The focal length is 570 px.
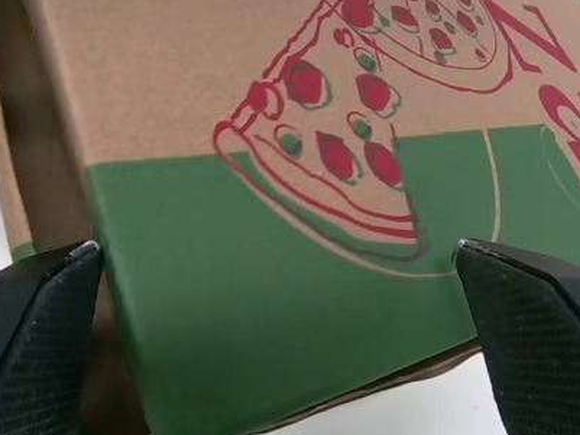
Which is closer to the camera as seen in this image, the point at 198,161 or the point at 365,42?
the point at 198,161

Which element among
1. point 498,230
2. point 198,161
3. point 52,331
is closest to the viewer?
point 52,331

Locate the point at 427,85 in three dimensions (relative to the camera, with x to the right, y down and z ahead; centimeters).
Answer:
(3.4, -3.3, 14.4)

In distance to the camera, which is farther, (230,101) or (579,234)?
(579,234)

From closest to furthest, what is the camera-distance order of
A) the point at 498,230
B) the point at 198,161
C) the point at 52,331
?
the point at 52,331, the point at 198,161, the point at 498,230

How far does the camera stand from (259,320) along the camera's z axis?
96 mm

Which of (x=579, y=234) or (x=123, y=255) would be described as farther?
(x=579, y=234)

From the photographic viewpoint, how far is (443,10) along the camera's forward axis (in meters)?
0.167

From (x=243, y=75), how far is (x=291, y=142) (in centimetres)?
1.7

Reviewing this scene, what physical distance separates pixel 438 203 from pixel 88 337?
78mm

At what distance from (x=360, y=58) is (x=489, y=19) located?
0.224 feet

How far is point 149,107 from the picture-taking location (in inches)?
3.89

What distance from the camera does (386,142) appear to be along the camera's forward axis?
4.95 inches

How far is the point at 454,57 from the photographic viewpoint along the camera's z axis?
0.518ft

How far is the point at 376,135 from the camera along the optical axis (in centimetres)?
12.5

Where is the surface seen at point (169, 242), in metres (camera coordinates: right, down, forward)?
(-0.020, 0.004, 0.093)

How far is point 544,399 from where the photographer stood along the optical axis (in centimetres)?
8.1

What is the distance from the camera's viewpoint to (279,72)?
11.8 centimetres

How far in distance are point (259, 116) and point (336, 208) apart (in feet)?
0.076

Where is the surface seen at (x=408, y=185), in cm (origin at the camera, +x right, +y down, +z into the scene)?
(2.5, -0.7, 12.3)

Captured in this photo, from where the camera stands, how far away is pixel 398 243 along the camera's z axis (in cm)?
11.5

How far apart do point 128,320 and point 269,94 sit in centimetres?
5.3
